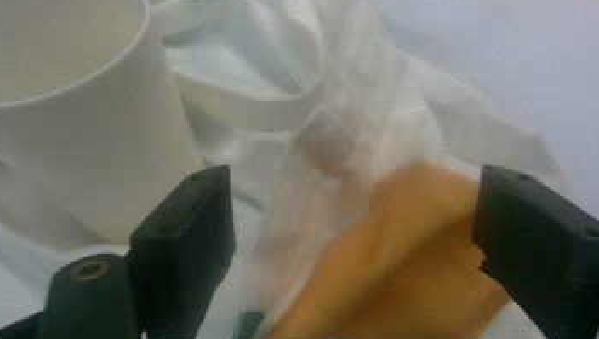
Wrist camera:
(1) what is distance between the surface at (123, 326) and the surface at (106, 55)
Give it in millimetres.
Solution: 144 mm.
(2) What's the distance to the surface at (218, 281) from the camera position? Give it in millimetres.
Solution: 87 mm.
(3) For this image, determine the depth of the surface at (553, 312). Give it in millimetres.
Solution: 71 mm.
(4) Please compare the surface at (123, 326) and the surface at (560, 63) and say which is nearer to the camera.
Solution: The surface at (123, 326).
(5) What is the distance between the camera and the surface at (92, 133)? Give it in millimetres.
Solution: 123 mm.
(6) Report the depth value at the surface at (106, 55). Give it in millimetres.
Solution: 164 mm.
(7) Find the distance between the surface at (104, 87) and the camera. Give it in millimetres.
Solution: 114 mm.
